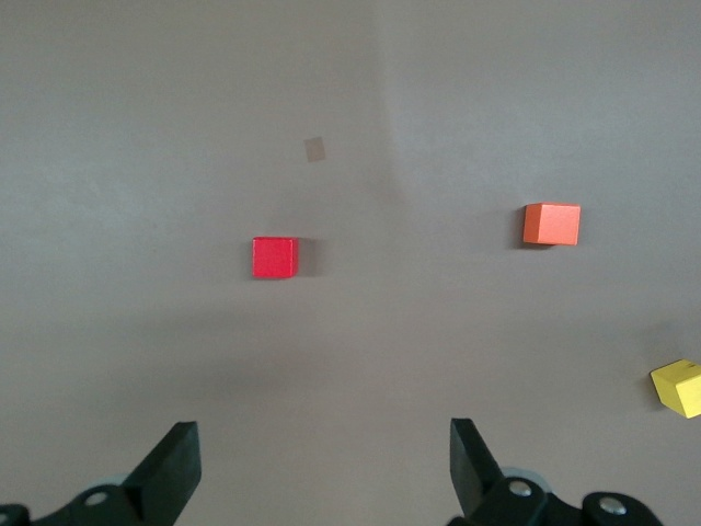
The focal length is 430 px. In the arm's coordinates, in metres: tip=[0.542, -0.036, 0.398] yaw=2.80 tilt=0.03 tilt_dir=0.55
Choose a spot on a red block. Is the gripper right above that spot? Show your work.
Red block: at (274, 252)
Where the gripper would land: (352, 280)
Gap right in the image ≈ -0.093 m
Gap up in the image ≈ 0.043 m
Image right, in the arm's axes = (cos(yaw), sin(yaw)) = (cos(2.80), sin(2.80)) = (-0.942, 0.335)
Image up, in the arm's axes = (-sin(yaw), cos(yaw)) = (-0.335, -0.942)
Move = gap right · image right + gap up · image up = -0.093 · (-0.942, 0.335) + 0.043 · (-0.335, -0.942) = (0.073, -0.072) m
Target = tip + move = (0.542, -0.036) + (0.073, -0.072) = (0.615, -0.108) m
Length of the move = √(0.073² + (-0.072)²) = 0.103 m
Lined up (within 0.02 m)? 0.103 ≥ 0.02, so no
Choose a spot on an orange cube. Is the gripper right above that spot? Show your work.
Orange cube: at (551, 224)
Where the gripper would land: (352, 280)
Gap right in the image ≈ 0.242 m
Gap up in the image ≈ 0.070 m
Image right, in the arm's axes = (cos(yaw), sin(yaw)) = (cos(2.80), sin(2.80)) = (-0.942, 0.335)
Image up, in the arm's axes = (-sin(yaw), cos(yaw)) = (-0.335, -0.942)
Move = gap right · image right + gap up · image up = 0.242 · (-0.942, 0.335) + 0.070 · (-0.335, -0.942) = (-0.251, 0.015) m
Target = tip + move = (0.542, -0.036) + (-0.251, 0.015) = (0.291, -0.021) m
Length of the move = √((-0.251)² + 0.015²) = 0.251 m
Lined up (within 0.02 m)? 0.251 ≥ 0.02, so no
